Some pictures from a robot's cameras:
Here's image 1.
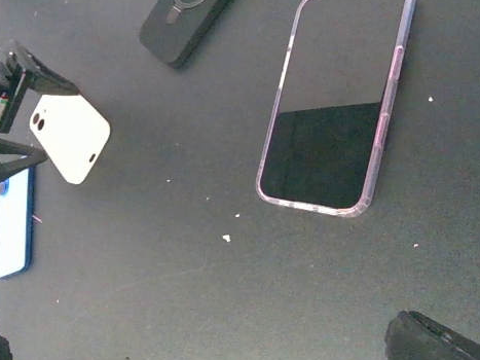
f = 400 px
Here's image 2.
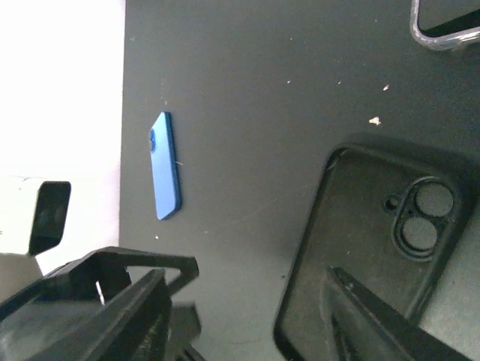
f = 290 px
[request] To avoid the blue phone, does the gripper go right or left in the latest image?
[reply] Right
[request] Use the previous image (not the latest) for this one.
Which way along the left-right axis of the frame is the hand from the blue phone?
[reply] Right
